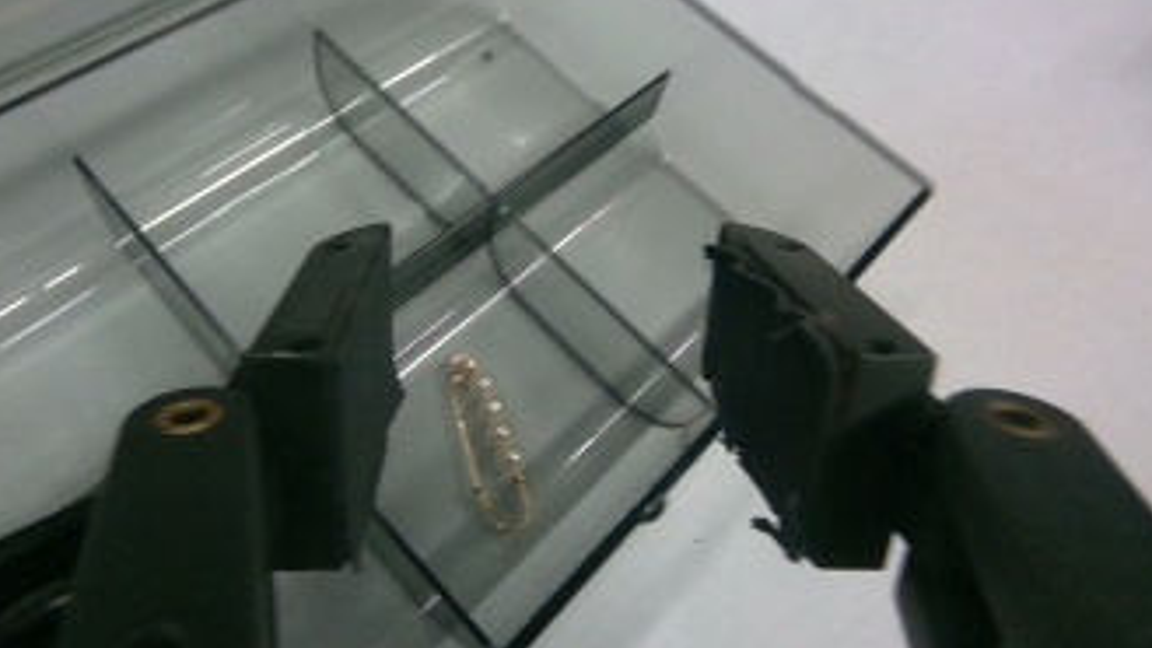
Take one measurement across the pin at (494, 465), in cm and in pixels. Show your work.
Real size ≈ 3.7 cm
Opposite edges: (467, 356), (510, 529)
Size in pixels = √((510 - 467)² + (529 - 356)²) = 178 px
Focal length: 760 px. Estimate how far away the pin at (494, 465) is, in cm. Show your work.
Depth = focal length × real size / size in pixels = 760 × 3.7 / 178 = 15.8 cm
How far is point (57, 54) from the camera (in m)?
0.14
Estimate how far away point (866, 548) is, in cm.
7.8
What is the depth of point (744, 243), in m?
0.10
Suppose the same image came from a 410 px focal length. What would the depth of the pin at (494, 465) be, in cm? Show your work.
Depth = focal length × real size / size in pixels = 410 × 3.7 / 178 = 8.5 cm
